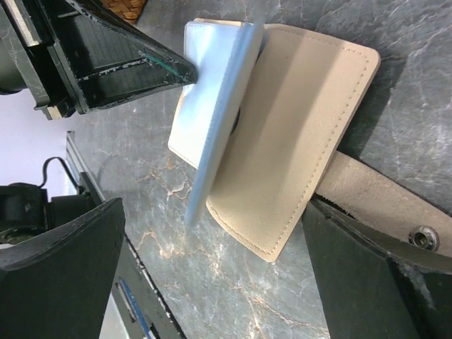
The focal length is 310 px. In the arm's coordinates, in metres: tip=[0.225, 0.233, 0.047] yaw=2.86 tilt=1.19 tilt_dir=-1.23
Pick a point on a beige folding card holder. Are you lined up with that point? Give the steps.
Beige folding card holder: at (281, 163)
Where the gripper would land, going straight down: (248, 199)
Error right in the picture ~ 0.019 m
Error up in the picture ~ 0.019 m
Picture right, in the arm's axes = (cos(yaw), sin(yaw)) = (cos(2.86), sin(2.86)) = (-0.961, 0.278)
Picture up, in the arm's axes = (-sin(yaw), cos(yaw)) = (-0.278, -0.961)
Move = error right * picture right + error up * picture up = 0.019 * (-0.961, 0.278) + 0.019 * (-0.278, -0.961) = (-0.024, -0.013) m
New position = tip + move = (0.225, 0.233) + (-0.024, -0.013) = (0.201, 0.220) m
Distance to move = sqrt((-0.024)**2 + (-0.013)**2) = 0.027 m
Lined up (within 0.02 m)? 0.027 >= 0.02, so no
